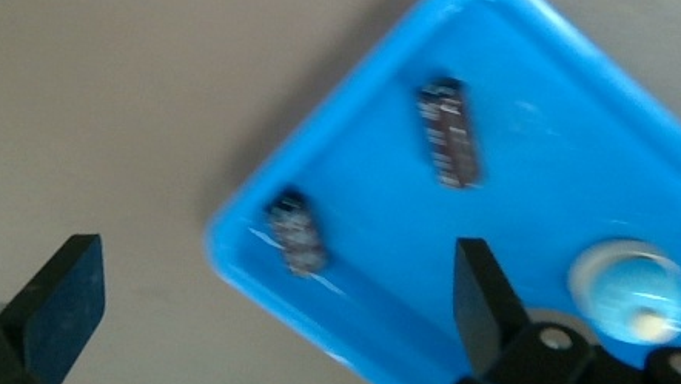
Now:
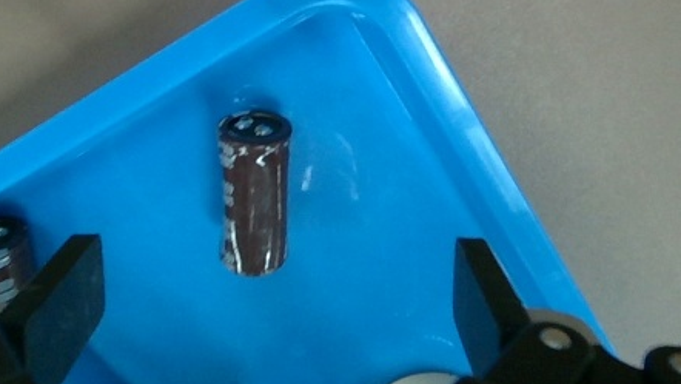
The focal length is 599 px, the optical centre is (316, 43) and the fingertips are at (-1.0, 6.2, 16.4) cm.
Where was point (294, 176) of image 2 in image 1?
[480, 117]
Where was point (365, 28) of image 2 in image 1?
[497, 8]
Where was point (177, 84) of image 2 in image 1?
[377, 77]
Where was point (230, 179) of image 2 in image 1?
[435, 127]
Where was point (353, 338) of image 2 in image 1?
[551, 225]
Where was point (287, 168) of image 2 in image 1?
[473, 112]
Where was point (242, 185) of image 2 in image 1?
[445, 130]
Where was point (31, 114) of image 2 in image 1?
[289, 123]
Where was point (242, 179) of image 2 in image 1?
[444, 126]
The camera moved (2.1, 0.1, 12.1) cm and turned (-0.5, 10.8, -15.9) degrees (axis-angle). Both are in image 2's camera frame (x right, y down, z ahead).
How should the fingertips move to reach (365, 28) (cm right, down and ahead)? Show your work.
Match in image 1: (497, 8)
Lens distortion: small, but the shift is too small to rely on once the turn is undone
Estimated depth ≈ 23.0 cm
Right of the camera = (x − centre x) × depth / focal length = (365 − 316) × 23.0 / 599 = 1.9 cm
Down from the camera = (y − centre y) × depth / focal length = (28 − 43) × 23.0 / 599 = -0.6 cm
Offset = (right, down, depth) − fingertips = (1.9, -0.6, 23.0) − (-1.0, 6.2, 16.4) = (2.9, -6.8, 6.6) cm
If I closed now, would that point be between the fingertips? no
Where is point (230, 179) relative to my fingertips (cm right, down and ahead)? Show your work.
Match in image 1: (435, 127)
Lens distortion: small
Corrected for the turn = (435, 127) rotated by (0.5, -10.8, 15.9) degrees = (296, 134)
Disparity in x = 296 − 230 = 66 px
Pixels from centre = 296 − 316 = -20 px
Depth = (focal length × move right − pixels from centre × move ahead) / disparity = (599 × 2.1 − (-20) × 12.1) / 66 = (1257.9 − (-242)) / 66 = 1499.9 / 66 = 22.7 cm
Right of the camera = (x − centre x) × depth / focal length = (230 − 316) × 22.7 / 599 = -3.3 cm
Down from the camera = (y − centre y) × depth / focal length = (179 − 43) × 22.7 / 599 = 5.2 cm
Offset = (right, down, depth) − fingertips = (-3.3, 5.2, 22.7) − (-1.0, 6.2, 16.4) = (-2.3, -1.0, 6.3) cm
If I closed now, would that point be between the fingertips? no
